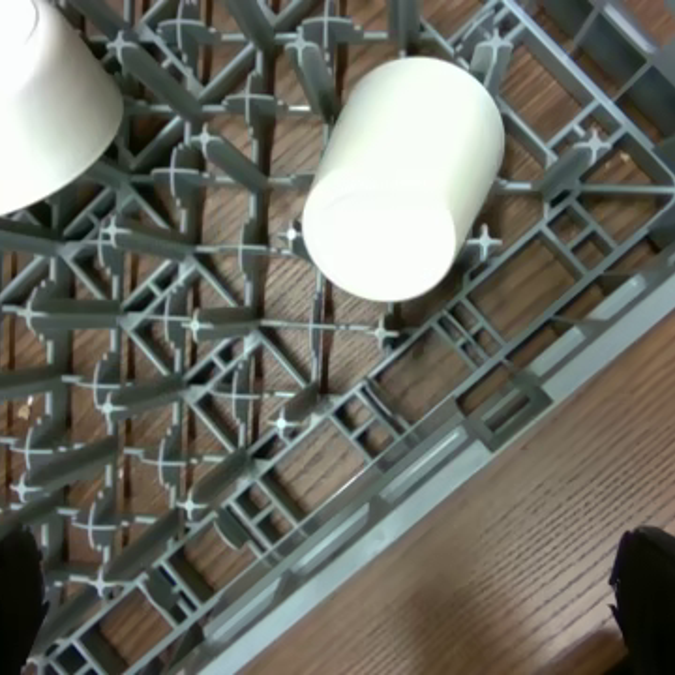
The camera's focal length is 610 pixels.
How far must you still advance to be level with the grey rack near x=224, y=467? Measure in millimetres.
168 mm

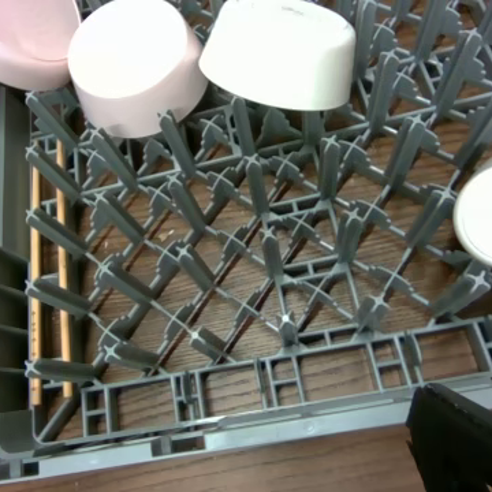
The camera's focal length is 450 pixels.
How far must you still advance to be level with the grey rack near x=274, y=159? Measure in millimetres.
283 mm

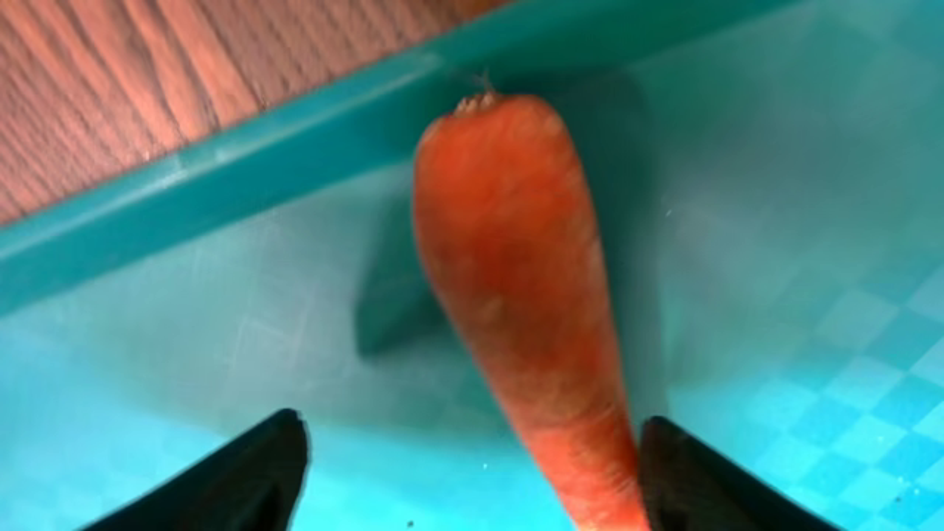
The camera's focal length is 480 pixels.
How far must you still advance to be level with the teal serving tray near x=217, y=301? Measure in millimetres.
22 mm

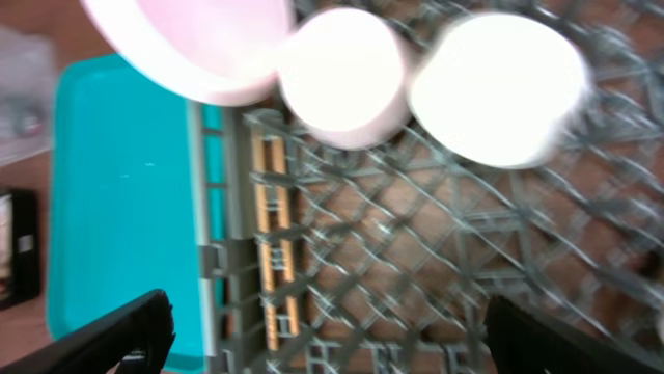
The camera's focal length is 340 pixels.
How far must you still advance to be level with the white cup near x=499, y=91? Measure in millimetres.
147 mm

